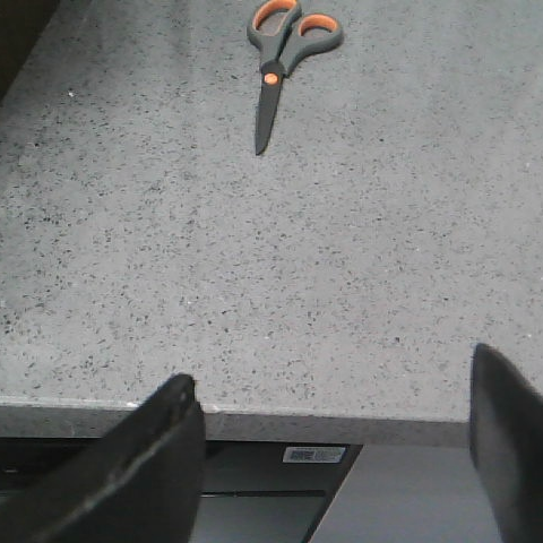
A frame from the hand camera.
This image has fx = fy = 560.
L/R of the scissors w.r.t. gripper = left
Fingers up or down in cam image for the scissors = up
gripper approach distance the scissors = 15.6 inches
